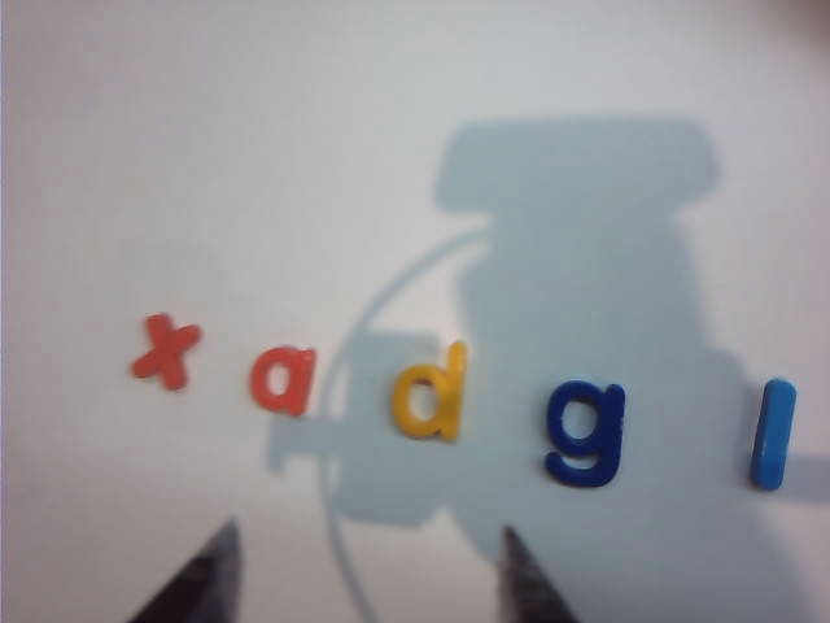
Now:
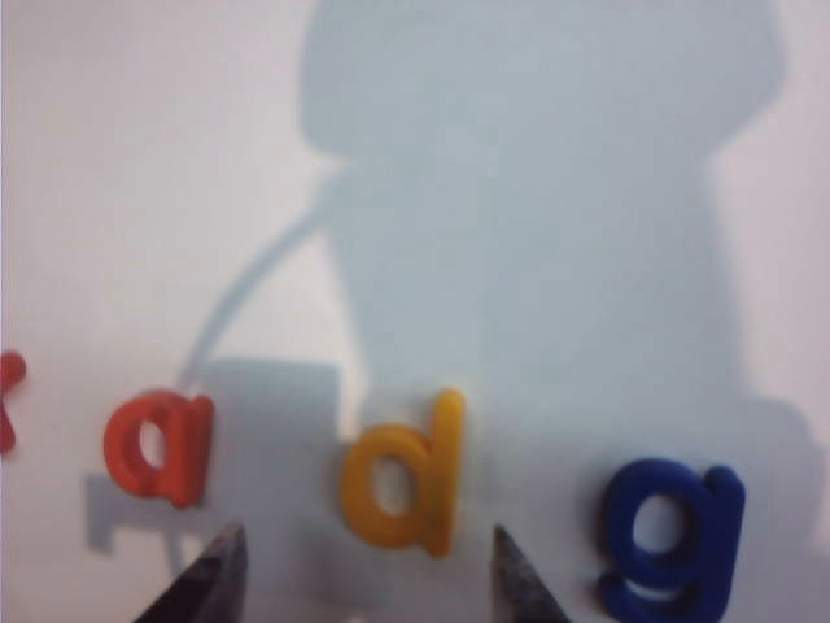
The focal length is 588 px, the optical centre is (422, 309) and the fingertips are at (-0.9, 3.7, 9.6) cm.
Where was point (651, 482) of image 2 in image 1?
[573, 391]
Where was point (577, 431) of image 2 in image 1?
[532, 366]
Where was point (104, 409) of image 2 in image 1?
[249, 358]
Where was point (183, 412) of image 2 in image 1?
[298, 357]
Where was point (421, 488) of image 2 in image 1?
[440, 400]
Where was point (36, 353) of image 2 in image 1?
[209, 325]
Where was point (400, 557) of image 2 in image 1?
[425, 445]
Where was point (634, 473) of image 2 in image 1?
[563, 387]
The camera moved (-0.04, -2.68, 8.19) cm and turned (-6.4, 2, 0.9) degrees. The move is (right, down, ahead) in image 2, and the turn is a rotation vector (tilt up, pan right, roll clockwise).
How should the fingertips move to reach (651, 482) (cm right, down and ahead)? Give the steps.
In image 1: (573, 391)
Lens distortion: small
Corrected for the turn = (573, 391) rotated by (6.4, -2, -0.9) degrees = (551, 322)
Shift in y = 322 - 482 = -160 px
Pixels from centre = 322 - 309 = 13 px
Depth = (focal length * move down - pixels from centre * move ahead) / shift = (588 * (-2.68) - 13 * 8.19) / (-160) = (-1575.84 - 106.47) / (-160) = -1682.31 / (-160) = 10.5 cm
Right of the camera = (x - centre x) * depth / focal length = (651 - 422) * 10.5 / 588 = 4.1 cm
Down from the camera = (y - centre y) * depth / focal length = (482 - 309) * 10.5 / 588 = 3.1 cm
Offset = (right, down, depth) - fingertips = (4.1, 3.1, 10.5) - (-0.9, 3.7, 9.6) = (5.0, -0.6, 0.9) cm
Is that point where the fingertips would close? maybe
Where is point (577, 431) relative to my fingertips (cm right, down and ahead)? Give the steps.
In image 1: (532, 366)
Lens distortion: small
Corrected for the turn = (532, 366) rotated by (6.4, -2, -0.9) degrees = (511, 298)
Shift in y = 298 - 431 = -133 px
Pixels from centre = 298 - 309 = -11 px
Depth = (focal length * move down - pixels from centre * move ahead) / shift = (588 * (-2.68) - (-11) * 8.19) / (-133) = (-1575.84 - (-90.09)) / (-133) = -1485.75 / (-133) = 11.2 cm
Right of the camera = (x - centre x) * depth / focal length = (577 - 422) * 11.2 / 588 = 3.0 cm
Down from the camera = (y - centre y) * depth / focal length = (431 - 309) * 11.2 / 588 = 2.3 cm
Offset = (right, down, depth) - fingertips = (3.0, 2.3, 11.2) - (-0.9, 3.7, 9.6) = (3.9, -1.4, 1.6) cm
Is that point where the fingertips would close? no
